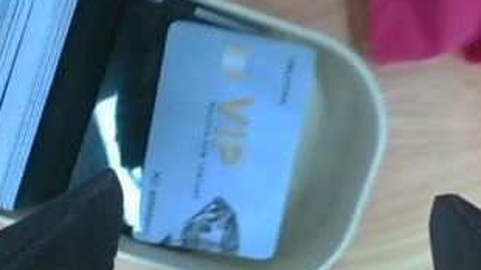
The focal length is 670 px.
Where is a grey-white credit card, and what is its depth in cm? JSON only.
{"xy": [236, 75], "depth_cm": 25.6}
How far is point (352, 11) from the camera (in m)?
0.289
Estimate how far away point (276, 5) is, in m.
0.285
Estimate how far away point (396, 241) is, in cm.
30.6
